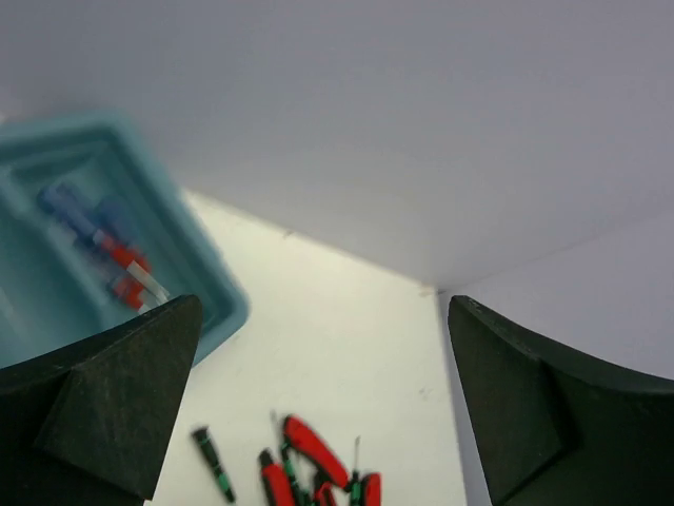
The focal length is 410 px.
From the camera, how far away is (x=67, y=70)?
1.377 ft

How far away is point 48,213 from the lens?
463mm

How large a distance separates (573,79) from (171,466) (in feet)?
2.121

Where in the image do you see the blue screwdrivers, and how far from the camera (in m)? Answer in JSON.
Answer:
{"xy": [105, 237], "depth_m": 0.485}

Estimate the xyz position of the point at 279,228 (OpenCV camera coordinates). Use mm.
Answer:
(-105, -52, 713)

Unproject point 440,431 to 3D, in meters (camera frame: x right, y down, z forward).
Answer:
(0.203, 0.350, 0.826)

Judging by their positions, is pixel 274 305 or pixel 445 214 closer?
pixel 274 305

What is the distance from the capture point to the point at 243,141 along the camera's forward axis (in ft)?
1.732

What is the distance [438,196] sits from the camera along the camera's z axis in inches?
26.21

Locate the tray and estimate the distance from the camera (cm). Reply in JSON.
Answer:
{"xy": [200, 279], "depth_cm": 50.5}

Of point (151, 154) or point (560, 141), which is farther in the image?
point (560, 141)

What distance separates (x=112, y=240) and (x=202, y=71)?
0.739ft

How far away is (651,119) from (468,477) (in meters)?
0.712

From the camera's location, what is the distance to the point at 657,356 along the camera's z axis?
691mm

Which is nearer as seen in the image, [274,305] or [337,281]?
[274,305]

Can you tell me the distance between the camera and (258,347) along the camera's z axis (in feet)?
1.981

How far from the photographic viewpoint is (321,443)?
0.592 m

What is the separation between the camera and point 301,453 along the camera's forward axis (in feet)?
1.912

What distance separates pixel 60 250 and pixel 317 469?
1.442 ft
